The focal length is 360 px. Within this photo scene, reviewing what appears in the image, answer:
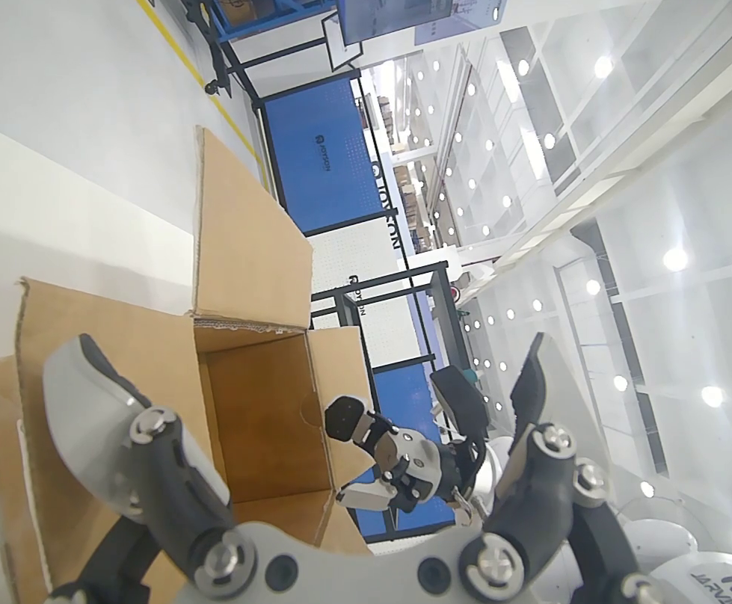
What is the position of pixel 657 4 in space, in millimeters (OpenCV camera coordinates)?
(2935, -2999, 3459)

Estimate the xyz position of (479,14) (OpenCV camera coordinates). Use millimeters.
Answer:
(981, -2481, 3110)

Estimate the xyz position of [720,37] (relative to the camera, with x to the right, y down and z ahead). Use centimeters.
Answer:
(331.7, -249.3, 314.7)

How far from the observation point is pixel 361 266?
3252mm

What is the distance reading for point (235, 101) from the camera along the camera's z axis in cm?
293.7

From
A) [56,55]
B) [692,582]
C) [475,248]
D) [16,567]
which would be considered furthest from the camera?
[475,248]

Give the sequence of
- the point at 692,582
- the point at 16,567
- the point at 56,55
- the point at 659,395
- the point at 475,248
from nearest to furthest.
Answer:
1. the point at 16,567
2. the point at 692,582
3. the point at 56,55
4. the point at 659,395
5. the point at 475,248

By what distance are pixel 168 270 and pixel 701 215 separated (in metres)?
5.09

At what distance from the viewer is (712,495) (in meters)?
3.74

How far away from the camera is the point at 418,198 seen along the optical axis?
18.438ft

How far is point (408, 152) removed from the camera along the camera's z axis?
538.0cm

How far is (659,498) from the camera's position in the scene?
4.11 meters

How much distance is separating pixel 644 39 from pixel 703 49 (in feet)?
1.95

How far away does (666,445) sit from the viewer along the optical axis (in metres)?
4.15

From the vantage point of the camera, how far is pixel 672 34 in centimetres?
341.4

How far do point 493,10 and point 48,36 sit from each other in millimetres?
3368

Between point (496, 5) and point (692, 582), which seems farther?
point (496, 5)

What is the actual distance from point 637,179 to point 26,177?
5.52 meters

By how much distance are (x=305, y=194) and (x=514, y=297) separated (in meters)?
4.14

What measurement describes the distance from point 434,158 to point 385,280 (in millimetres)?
4933

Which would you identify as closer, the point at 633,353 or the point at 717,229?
the point at 717,229

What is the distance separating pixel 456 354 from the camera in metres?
1.09

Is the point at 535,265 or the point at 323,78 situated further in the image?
the point at 535,265
